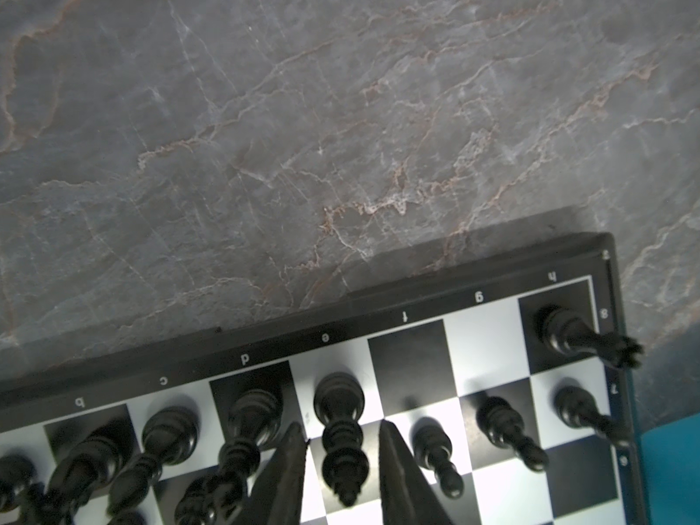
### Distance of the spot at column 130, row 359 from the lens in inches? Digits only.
4.5

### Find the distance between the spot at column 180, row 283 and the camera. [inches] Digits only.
4.9

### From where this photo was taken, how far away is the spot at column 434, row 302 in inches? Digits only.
4.6

